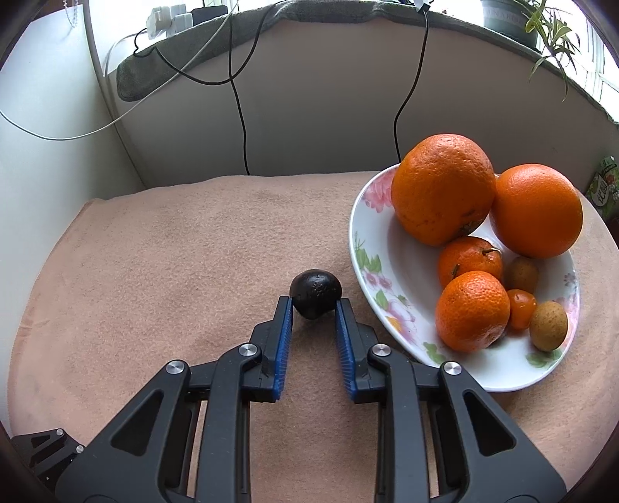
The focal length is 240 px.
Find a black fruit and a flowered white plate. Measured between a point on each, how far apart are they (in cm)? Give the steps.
Black fruit: pixel (314, 290), depth ≈ 11.6 cm
Flowered white plate: pixel (394, 267), depth ≈ 13.0 cm
Gap across the image ≈ 4.7 cm
Depth gap = 13.0 - 11.6 = 1.4 cm
Straight-line distance = sqrt(gap across the image^2 + depth gap^2) = sqrt(4.7^2 + 1.4^2) = 4.9 cm
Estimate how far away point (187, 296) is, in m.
0.148
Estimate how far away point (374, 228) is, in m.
0.141
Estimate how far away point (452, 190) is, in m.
0.106
